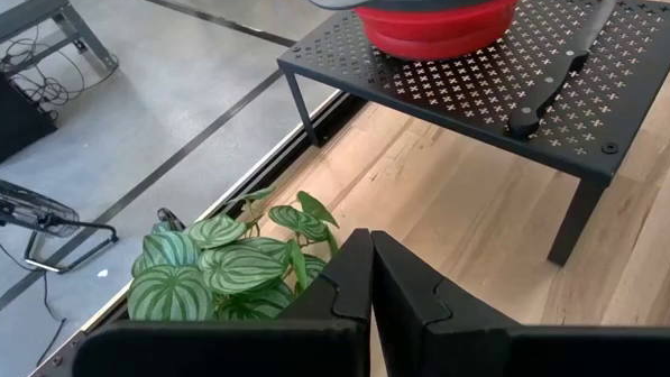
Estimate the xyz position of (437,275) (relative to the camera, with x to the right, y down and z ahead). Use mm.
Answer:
(21, 18, 75)

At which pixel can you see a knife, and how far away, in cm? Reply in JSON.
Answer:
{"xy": [557, 67], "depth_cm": 28.1}

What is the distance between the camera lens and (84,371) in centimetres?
3.5

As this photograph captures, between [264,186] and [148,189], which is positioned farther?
[148,189]

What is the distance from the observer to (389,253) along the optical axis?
0.09 metres

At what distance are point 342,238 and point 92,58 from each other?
3219mm

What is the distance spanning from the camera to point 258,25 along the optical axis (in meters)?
2.66

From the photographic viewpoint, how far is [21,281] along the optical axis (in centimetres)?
158.8

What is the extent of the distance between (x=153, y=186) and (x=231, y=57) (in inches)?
43.62

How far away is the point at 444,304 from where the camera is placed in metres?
0.06

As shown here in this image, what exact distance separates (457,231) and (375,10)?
226 millimetres

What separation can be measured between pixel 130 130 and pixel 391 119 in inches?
83.25

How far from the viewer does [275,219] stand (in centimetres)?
32.3

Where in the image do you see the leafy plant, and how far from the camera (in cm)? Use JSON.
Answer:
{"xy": [214, 269], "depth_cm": 24.2}

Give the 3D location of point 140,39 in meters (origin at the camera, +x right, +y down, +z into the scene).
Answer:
(-1.551, -1.187, 2.877)

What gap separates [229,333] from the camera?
3.4 cm

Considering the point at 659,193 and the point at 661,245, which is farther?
the point at 659,193

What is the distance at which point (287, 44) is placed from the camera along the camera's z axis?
2.38 meters

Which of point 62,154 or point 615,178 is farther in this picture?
point 62,154
